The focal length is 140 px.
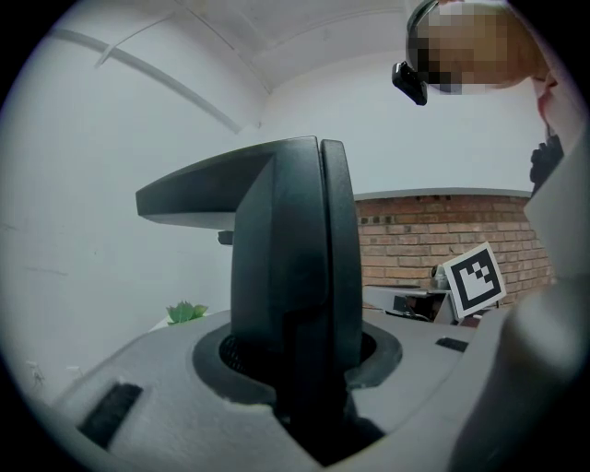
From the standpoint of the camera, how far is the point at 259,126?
1.191 meters

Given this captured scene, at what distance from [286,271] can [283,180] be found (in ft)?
0.153

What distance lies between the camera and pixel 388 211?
2.291 ft

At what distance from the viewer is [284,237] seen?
0.065m

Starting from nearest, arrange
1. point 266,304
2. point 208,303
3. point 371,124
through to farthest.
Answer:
point 266,304 → point 371,124 → point 208,303

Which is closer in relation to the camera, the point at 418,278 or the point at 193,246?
the point at 418,278

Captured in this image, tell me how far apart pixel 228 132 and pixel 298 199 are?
1.348 meters

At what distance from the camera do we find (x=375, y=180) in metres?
0.626

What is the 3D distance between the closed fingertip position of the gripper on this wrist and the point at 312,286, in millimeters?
59

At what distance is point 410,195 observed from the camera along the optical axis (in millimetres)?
596

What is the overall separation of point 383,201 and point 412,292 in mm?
738

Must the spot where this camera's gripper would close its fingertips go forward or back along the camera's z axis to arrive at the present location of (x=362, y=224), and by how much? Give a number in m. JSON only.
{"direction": "forward", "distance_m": 0.656}

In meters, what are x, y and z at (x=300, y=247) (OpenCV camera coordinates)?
(0.003, 0.006, 0.063)

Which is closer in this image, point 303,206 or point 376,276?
point 303,206

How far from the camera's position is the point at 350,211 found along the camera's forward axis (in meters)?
0.064

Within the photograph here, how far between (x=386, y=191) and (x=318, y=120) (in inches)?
29.32

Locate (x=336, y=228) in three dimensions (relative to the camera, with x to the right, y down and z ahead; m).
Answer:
(0.019, -0.003, 0.064)

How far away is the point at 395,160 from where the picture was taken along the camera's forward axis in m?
0.578

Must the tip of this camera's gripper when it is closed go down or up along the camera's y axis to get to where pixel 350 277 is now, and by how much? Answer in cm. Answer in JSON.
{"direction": "up", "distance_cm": 3.4}

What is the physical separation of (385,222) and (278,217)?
2.693 feet

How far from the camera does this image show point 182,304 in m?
0.443

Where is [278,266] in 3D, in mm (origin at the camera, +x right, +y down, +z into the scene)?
(-7, 15, 63)

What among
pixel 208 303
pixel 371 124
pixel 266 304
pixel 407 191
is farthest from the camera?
pixel 208 303

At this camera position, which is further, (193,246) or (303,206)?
(193,246)

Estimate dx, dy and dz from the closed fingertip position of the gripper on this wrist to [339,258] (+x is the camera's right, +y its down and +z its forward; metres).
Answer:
(0.012, -0.043, -0.050)

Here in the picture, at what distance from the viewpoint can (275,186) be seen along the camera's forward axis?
7.1 centimetres

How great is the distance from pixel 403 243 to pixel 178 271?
1.276 metres
